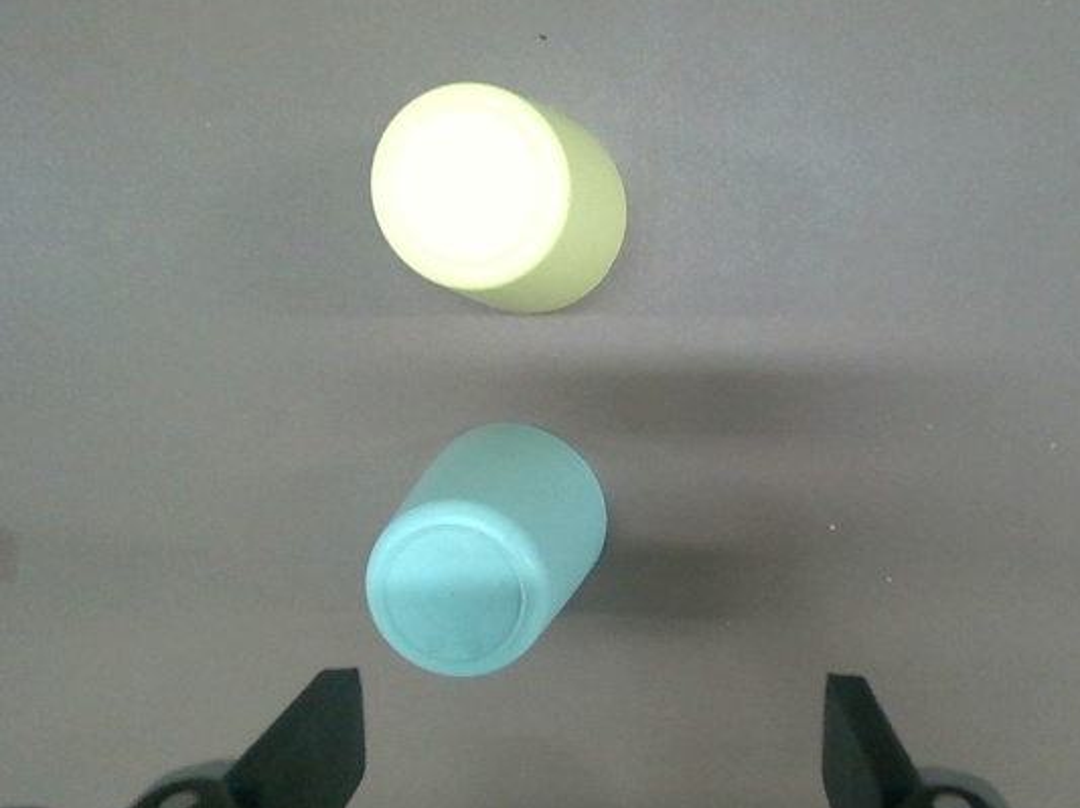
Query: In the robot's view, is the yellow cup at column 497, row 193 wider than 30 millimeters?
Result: Yes
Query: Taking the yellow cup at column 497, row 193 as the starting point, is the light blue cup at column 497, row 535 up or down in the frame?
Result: Down
